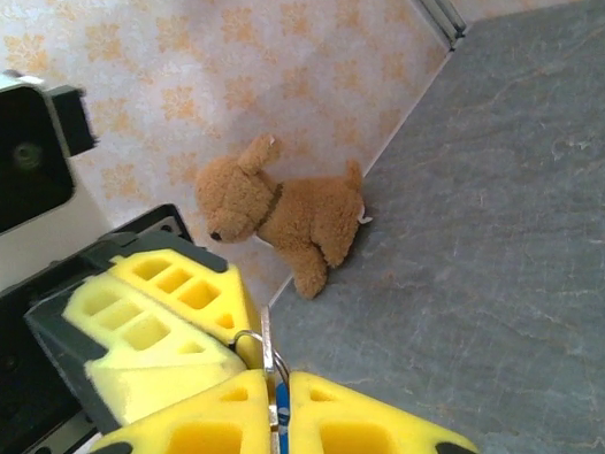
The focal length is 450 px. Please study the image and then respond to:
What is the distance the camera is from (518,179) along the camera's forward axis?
1.636 feet

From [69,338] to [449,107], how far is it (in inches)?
25.23

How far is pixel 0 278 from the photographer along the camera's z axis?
0.143 meters

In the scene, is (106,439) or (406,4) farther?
(406,4)

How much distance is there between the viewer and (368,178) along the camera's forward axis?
0.707 metres

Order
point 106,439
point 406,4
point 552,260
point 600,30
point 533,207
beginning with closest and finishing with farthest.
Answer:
point 106,439 < point 552,260 < point 533,207 < point 600,30 < point 406,4

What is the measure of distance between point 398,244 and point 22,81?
49.4cm

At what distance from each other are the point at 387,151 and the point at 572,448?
1.565 feet

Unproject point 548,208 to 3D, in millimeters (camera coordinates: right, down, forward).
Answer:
(243, -18, 454)

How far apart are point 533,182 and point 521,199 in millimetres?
22

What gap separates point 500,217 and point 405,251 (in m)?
0.119

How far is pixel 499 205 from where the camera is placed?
1.633 ft

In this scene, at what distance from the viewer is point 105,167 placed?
623 millimetres

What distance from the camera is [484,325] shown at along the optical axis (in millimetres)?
432

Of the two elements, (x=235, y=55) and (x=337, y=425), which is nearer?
(x=337, y=425)

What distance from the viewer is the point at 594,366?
351 mm

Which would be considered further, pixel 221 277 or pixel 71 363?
pixel 221 277

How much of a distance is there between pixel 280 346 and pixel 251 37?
0.455 meters

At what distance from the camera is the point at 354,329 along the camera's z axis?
1.806 ft

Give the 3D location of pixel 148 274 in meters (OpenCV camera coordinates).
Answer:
(-0.051, 0.016, 0.146)

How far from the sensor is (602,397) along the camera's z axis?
0.337 meters

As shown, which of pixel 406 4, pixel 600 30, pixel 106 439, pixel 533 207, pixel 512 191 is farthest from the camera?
pixel 406 4

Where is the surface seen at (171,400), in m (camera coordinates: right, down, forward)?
(-0.031, 0.041, 0.106)
